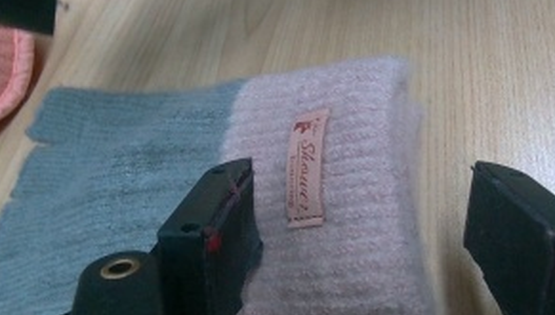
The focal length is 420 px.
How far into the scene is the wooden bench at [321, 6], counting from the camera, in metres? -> Roughly 0.187 m from the viewpoint.
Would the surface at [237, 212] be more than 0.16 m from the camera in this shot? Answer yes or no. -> No
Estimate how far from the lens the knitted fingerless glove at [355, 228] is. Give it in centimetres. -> Roughly 11.0 cm.
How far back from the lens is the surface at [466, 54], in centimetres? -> The surface at [466, 54] sits about 14.6 cm away.
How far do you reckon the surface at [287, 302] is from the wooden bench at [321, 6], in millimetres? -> 133 mm or so.
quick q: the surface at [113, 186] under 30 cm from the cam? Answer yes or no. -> Yes
